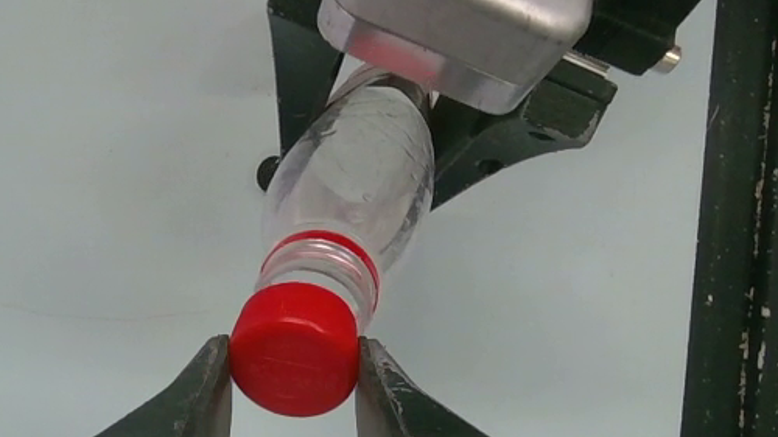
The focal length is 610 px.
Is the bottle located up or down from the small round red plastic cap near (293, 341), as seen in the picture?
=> up
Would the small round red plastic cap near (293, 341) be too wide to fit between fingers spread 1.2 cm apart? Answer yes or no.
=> yes
